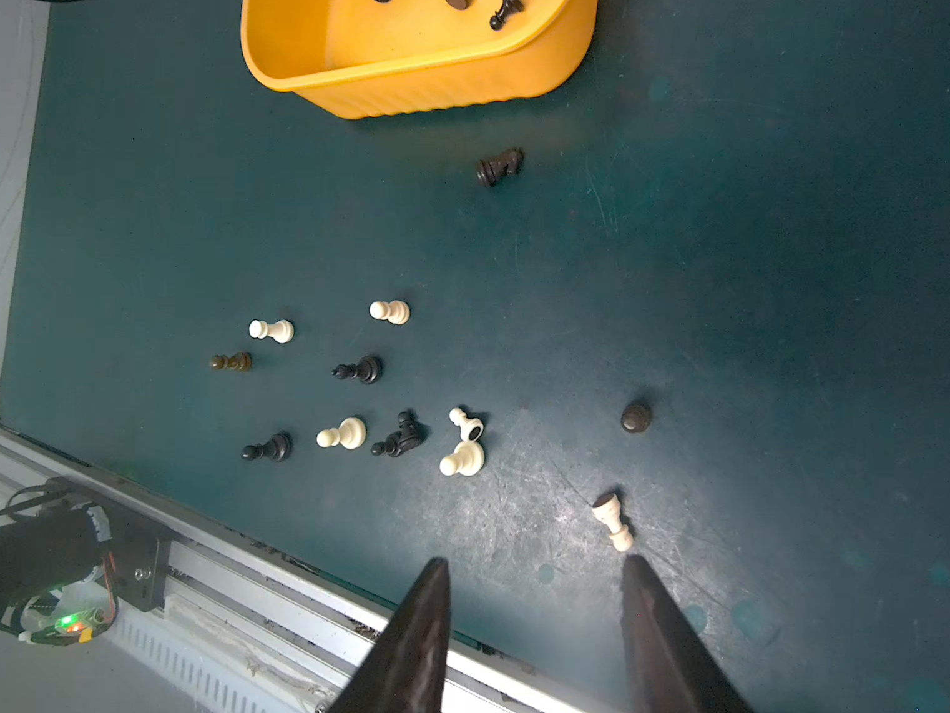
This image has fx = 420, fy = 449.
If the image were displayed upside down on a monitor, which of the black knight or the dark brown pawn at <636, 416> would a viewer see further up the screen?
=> the dark brown pawn
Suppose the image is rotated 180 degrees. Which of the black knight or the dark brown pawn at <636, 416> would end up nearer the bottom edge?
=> the black knight
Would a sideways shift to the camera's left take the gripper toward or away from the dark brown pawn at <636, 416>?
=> away from
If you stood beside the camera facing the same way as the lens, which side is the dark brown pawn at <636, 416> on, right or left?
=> right
